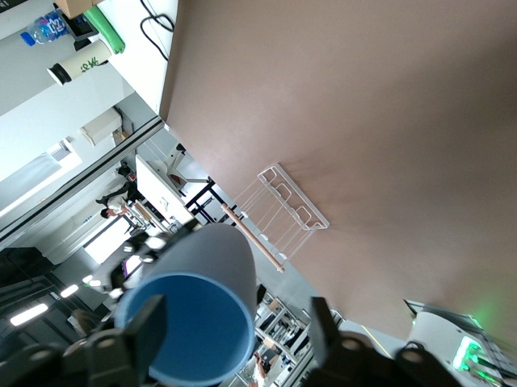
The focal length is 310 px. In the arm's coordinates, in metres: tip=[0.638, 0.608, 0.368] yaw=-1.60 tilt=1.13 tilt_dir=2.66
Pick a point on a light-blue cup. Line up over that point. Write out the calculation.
Light-blue cup: pixel (205, 273)
Going straight down, the gripper lands at: (508, 4)
Offset right in the image ≈ -0.028 m
Offset up in the image ≈ -0.004 m
Image right, in the arm's axes = (cos(yaw), sin(yaw)) = (cos(-1.60), sin(-1.60)) = (-0.029, -1.000)
Image up, in the arm's axes = (-sin(yaw), cos(yaw)) = (1.000, -0.029)
Move = offset right × image right + offset up × image up = -0.028 × (-0.029, -1.000) + (-0.004) × (1.000, -0.029) = (-0.003, 0.028) m
Target = tip + move = (0.638, 0.608) + (-0.003, 0.028) = (0.635, 0.636) m
Length of the move = √((-0.003)² + 0.028²) = 0.028 m
Lined up already (within 0.02 m)? 0.028 ≥ 0.02, so no
